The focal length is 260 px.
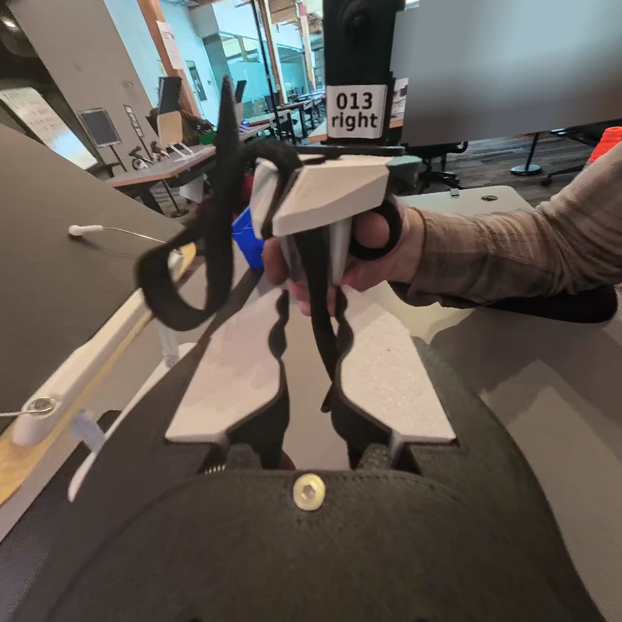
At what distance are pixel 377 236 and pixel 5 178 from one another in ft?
1.185

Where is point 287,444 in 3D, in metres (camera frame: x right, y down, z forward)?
(-0.026, 0.147, 0.288)

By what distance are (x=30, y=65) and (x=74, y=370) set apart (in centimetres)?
839.5

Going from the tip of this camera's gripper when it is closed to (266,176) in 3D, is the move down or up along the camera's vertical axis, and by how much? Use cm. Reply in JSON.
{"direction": "up", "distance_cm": 3.9}

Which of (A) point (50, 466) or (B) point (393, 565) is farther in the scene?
(A) point (50, 466)

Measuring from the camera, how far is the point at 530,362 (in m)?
0.308

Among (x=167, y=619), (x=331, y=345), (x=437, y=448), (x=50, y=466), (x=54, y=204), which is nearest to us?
(x=167, y=619)

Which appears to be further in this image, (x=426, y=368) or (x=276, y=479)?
(x=426, y=368)

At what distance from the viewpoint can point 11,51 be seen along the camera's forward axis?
15.452ft

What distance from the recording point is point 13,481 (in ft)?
0.478

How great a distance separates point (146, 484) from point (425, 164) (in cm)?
310.2

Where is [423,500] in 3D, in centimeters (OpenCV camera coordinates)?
(2.1, 3.5, 4.8)

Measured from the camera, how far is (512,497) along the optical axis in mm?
52

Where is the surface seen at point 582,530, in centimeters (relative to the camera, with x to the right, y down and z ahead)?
(20.8, 16.8, 20.0)

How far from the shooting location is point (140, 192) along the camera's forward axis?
2.158m

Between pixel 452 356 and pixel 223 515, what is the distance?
34.8cm

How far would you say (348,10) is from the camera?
5.54 inches

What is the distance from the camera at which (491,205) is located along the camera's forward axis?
60.6 centimetres

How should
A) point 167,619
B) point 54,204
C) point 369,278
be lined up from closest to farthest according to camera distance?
point 167,619 < point 369,278 < point 54,204

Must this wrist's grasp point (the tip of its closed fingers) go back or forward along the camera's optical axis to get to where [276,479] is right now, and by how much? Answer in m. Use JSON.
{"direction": "back", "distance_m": 0.092}

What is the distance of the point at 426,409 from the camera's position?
68mm

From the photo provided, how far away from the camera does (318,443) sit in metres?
0.284

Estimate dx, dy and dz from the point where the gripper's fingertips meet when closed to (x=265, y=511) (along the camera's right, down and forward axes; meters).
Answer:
(-0.009, 0.046, -0.096)

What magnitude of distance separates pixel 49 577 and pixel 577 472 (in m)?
0.343

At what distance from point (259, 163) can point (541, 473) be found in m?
0.328

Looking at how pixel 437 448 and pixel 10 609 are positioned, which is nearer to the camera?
pixel 437 448

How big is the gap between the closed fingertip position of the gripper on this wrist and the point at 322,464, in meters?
0.209
